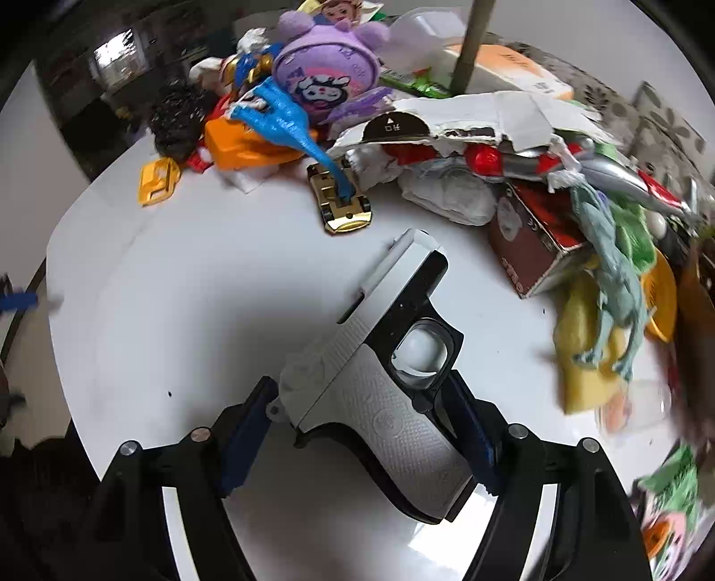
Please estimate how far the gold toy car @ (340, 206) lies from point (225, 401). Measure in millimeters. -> 146 mm
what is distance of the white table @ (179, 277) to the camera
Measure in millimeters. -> 180 mm
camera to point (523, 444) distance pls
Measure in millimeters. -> 68 mm
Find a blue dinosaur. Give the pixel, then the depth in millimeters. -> (286, 121), 153 mm
